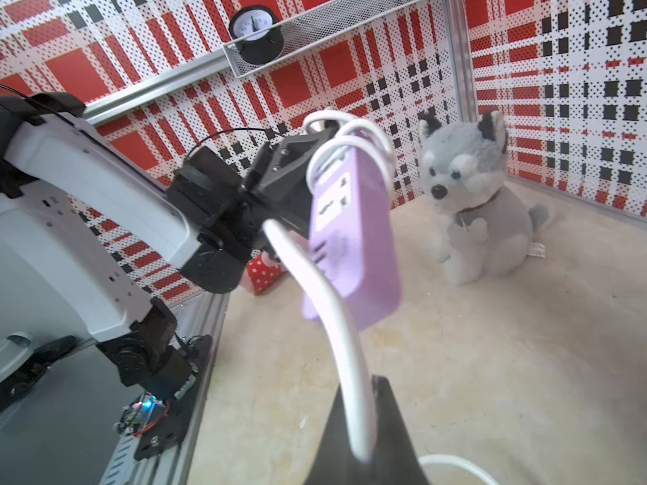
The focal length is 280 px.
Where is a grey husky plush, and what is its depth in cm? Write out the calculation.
Location: (489, 225)
Edges: (477, 123), (497, 275)
Apparent span = √((497 - 477)² + (275 - 123)²) = 153 px
True span ≈ 21.1 cm
Depth = focal length · true span / apparent span = 280 · 21.1 / 153 = 38.6 cm
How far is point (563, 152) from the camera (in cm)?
55.7
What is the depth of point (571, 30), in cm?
44.6
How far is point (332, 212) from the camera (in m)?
0.184
